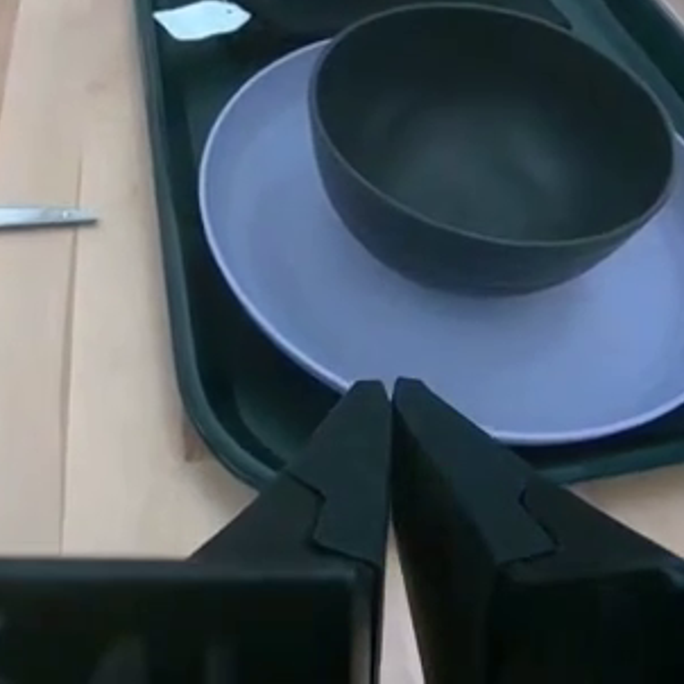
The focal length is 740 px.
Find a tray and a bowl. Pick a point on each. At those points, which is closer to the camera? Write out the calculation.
Tray: pixel (254, 402), depth ≈ 28.9 cm
Bowl: pixel (497, 139), depth ≈ 35.3 cm
Depths: 28.9 < 35.3
Answer: tray
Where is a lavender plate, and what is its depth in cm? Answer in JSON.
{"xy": [567, 363], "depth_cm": 31.0}
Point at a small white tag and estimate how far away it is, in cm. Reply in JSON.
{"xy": [204, 19], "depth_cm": 43.1}
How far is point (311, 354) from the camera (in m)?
0.29
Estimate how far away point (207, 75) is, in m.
0.42
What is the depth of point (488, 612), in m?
0.06
